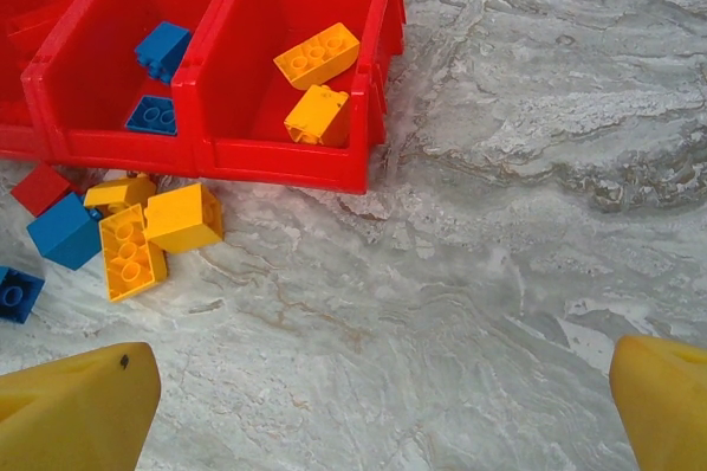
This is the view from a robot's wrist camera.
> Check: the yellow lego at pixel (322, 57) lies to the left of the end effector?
Yep
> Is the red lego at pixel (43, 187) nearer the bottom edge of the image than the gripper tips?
Nope
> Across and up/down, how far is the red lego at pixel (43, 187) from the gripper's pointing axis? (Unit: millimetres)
Left: 246 millimetres / down: 70 millimetres
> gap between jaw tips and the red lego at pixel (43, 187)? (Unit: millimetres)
346 millimetres
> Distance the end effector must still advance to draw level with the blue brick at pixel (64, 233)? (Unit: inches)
7.8 inches
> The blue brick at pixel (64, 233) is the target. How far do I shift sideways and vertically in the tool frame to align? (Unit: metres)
Left: 0.215 metres / down: 0.089 metres
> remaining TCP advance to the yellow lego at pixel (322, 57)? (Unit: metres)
0.300 metres
